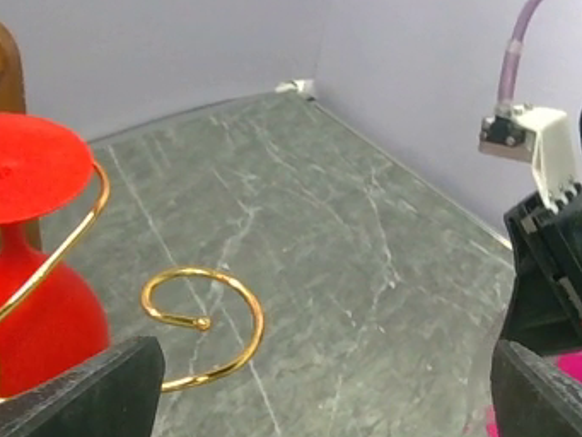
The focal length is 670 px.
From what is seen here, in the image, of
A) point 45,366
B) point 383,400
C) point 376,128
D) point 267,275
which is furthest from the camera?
point 376,128

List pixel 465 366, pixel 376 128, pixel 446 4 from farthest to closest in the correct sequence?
pixel 376 128 → pixel 446 4 → pixel 465 366

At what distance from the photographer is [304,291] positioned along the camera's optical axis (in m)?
0.750

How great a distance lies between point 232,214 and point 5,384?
510mm

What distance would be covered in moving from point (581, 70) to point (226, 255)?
47.6cm

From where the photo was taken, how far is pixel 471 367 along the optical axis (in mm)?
701

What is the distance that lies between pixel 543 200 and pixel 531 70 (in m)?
0.500

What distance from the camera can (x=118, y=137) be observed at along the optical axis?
908mm

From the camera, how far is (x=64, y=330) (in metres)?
0.348

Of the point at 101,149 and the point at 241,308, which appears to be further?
the point at 101,149

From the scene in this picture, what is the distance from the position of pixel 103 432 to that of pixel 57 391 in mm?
12

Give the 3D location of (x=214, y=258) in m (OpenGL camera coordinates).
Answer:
(-0.085, -0.047, -0.767)

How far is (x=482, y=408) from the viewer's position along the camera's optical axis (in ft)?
2.173

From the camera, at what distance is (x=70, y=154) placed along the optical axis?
305 millimetres

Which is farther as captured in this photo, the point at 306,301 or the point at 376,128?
the point at 376,128

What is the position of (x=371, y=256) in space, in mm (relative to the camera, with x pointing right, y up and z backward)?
(99, -48, -812)

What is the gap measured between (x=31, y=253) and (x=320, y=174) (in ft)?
2.040

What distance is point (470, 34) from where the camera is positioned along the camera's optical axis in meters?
0.884

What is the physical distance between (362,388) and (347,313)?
0.101 meters

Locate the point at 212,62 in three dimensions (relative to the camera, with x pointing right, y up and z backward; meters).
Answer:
(-0.108, 0.217, -0.972)

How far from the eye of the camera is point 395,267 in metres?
0.805

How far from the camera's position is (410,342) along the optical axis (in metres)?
0.716

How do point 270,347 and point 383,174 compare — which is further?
point 383,174
